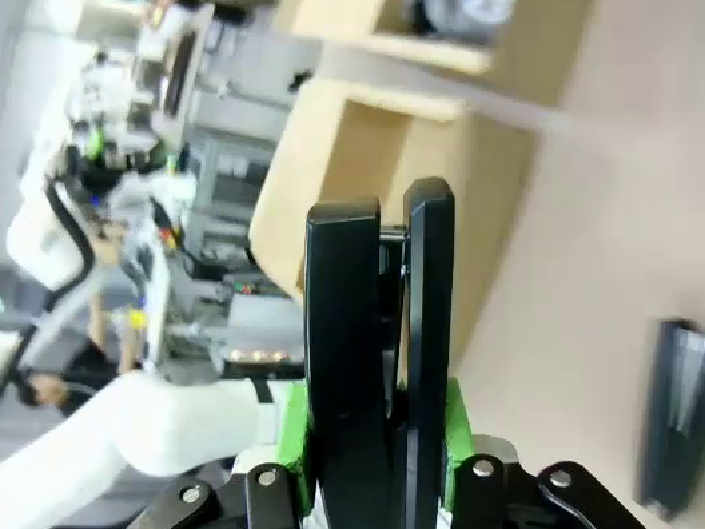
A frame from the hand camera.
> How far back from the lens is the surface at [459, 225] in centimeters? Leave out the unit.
36
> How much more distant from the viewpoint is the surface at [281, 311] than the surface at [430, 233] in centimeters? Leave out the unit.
227
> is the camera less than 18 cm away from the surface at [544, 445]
no
